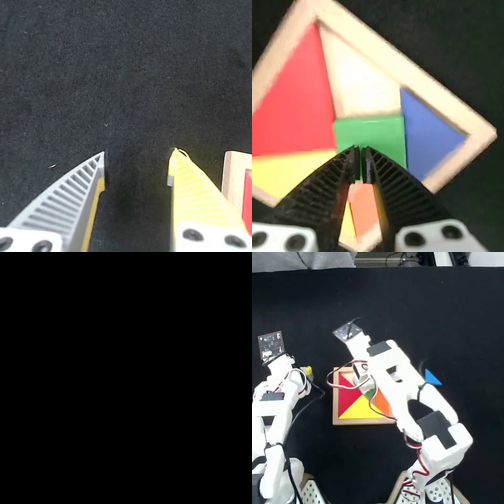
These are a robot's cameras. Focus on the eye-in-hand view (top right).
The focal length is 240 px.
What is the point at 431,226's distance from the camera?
0.078 meters

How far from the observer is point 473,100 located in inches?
5.20

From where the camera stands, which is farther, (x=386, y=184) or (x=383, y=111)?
(x=383, y=111)

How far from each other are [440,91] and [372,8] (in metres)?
0.054

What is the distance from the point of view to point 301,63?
11.7 centimetres

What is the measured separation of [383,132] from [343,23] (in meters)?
0.058

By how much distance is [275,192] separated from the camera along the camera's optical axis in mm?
148

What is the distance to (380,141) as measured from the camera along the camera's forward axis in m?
0.129

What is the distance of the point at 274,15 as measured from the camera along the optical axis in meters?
0.114

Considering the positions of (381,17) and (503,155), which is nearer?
(381,17)

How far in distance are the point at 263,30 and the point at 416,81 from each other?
0.080 metres

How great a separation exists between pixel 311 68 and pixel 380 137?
0.050m

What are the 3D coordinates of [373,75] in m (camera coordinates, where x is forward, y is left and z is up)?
(0.125, 0.002, 0.026)

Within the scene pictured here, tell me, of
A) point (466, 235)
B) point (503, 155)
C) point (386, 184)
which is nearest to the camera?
point (466, 235)

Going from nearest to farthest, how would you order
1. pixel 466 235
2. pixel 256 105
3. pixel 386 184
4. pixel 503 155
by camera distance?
pixel 466 235, pixel 386 184, pixel 256 105, pixel 503 155

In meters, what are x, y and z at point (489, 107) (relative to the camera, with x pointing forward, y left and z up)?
(0.134, -0.062, 0.010)

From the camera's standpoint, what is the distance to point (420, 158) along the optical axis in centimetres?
13.7

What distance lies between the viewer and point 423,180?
0.472ft

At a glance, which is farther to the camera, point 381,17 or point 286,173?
point 286,173

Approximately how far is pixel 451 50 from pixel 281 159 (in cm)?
11.1

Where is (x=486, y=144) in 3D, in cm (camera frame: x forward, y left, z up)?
(14.3, -6.5, -1.1)

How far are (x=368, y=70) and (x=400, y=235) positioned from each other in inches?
3.16

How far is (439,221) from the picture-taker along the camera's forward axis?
3.22 inches
